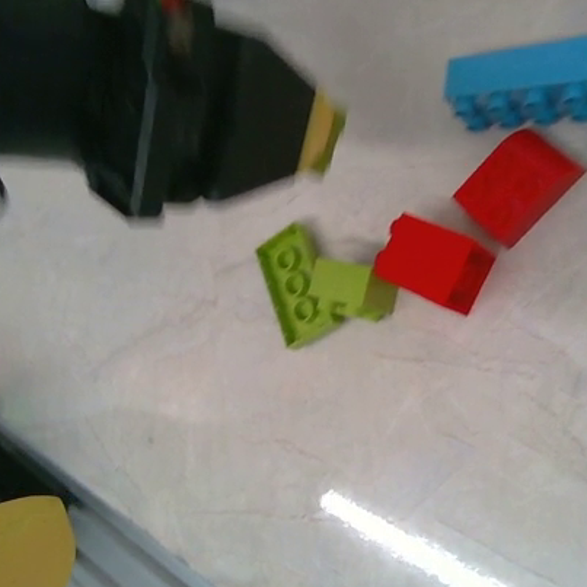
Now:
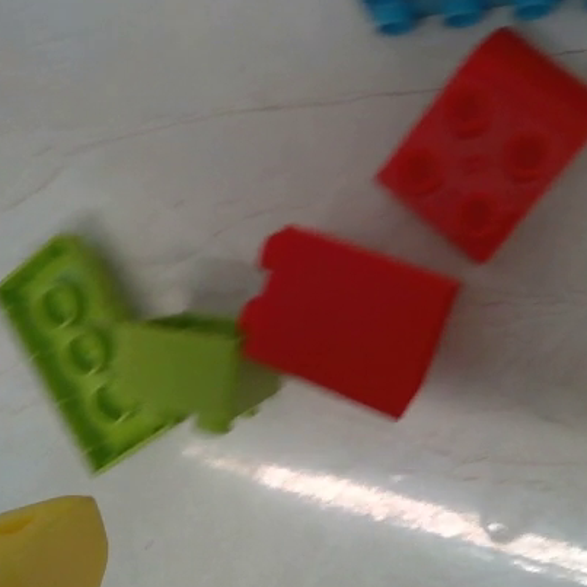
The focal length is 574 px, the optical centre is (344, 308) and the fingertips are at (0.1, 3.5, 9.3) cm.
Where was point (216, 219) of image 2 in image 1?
[374, 222]
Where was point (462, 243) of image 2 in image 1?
[497, 236]
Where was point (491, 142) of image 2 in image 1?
[511, 182]
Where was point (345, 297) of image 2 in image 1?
[426, 247]
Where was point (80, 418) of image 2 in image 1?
[285, 318]
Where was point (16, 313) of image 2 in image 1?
[264, 263]
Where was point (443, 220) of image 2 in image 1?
[484, 219]
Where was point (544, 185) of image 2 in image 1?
[543, 209]
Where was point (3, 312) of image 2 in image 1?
[257, 262]
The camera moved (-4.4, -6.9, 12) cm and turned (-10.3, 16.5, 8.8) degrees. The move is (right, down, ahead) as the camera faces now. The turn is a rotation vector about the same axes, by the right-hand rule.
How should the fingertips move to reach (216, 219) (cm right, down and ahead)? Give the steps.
Same point in image 1: (374, 222)
Lens distortion: small
With the camera's turn undone = (374, 222) rotated by (10.3, -16.5, -8.8) degrees = (181, 117)
Shift in y = 117 - 219 = -102 px
Pixels from centre = 117 - 308 = -191 px
Depth = (focal length × move down - pixels from centre × move ahead) / shift = (574 × (-6.9) - (-191) × 12) / (-102) = (-3960.6 - (-2292)) / (-102) = -1668.6 / (-102) = 16.4 cm
Right of the camera = (x - centre x) × depth / focal length = (216 - 344) × 16.4 / 574 = -3.7 cm
Down from the camera = (y - centre y) × depth / focal length = (219 - 308) × 16.4 / 574 = -2.5 cm
From the fingertips = (right, down, depth) - fingertips = (-3.7, -2.5, 16.4) - (0.1, 3.5, 9.3) = (-3.8, -6.0, 7.1) cm
Between the fingers? no
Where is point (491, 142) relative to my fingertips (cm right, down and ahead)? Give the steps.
Same point in image 1: (511, 182)
Lens distortion: small
With the camera's turn undone = (511, 182) rotated by (10.3, -16.5, -8.8) degrees = (317, 62)
Shift in x = 317 - 491 = -174 px
Pixels from centre = 317 - 344 = -27 px
Depth = (focal length × move right - pixels from centre × move ahead) / shift = (574 × (-4.4) - (-27) × 12) / (-174) = (-2525.6 - (-324)) / (-174) = -2201.6 / (-174) = 12.7 cm
Right of the camera = (x - centre x) × depth / focal length = (491 - 344) × 12.7 / 574 = 3.3 cm
Down from the camera = (y - centre y) × depth / focal length = (142 - 308) × 12.7 / 574 = -3.7 cm
From the fingertips = (right, down, depth) - fingertips = (3.3, -3.7, 12.7) - (0.1, 3.5, 9.3) = (3.2, -7.2, 3.4) cm
Between the fingers? no
